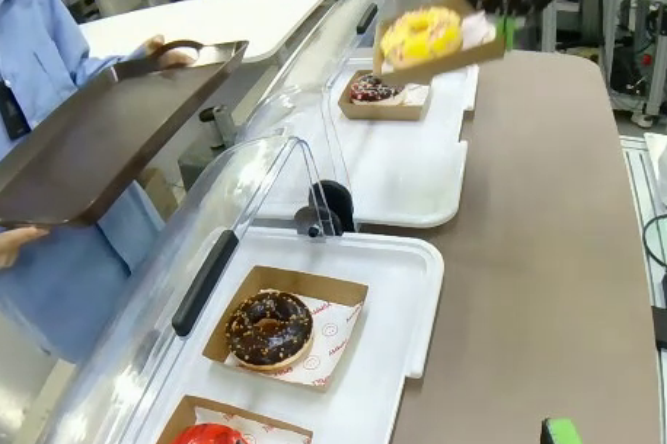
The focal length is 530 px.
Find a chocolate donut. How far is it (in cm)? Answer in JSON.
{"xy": [270, 326], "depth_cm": 54.4}
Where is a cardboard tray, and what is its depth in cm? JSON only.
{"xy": [490, 50], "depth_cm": 47.1}
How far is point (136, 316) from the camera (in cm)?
37.0
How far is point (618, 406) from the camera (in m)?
0.46
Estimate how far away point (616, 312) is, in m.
0.53
